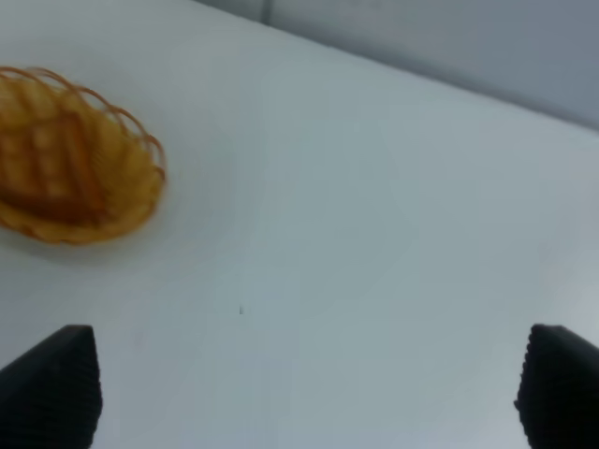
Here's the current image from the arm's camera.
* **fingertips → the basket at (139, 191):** 34.1 centimeters
